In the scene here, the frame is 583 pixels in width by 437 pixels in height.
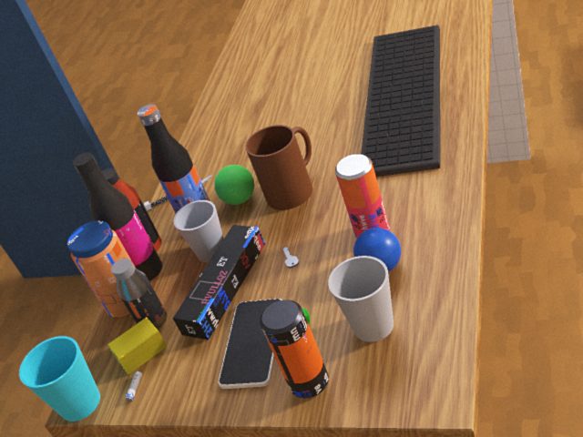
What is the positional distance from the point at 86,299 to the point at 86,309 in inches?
1.78

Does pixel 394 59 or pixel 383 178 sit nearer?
pixel 383 178

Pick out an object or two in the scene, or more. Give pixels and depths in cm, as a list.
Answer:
- mug (281, 167): 127.0 cm
- block (137, 345): 113.6 cm

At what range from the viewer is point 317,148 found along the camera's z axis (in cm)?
142.8

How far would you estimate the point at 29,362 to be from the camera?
1.095 metres

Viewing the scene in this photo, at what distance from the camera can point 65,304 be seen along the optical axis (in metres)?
2.679

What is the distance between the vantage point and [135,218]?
4.050 feet

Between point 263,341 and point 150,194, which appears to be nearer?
point 263,341

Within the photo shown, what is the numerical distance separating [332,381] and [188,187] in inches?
16.20

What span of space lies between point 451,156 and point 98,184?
55.2 cm

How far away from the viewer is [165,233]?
1368mm

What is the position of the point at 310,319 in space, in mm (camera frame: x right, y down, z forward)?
(25, 137, 1116)

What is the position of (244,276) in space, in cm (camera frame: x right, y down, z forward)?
(-7.0, 8.7, 122.8)

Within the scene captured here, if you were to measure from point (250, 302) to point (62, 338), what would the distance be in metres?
0.264

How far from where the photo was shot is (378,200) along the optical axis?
3.826 feet

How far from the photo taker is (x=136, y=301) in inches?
45.70

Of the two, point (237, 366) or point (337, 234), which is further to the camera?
point (337, 234)

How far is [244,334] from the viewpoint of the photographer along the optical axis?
1133 mm
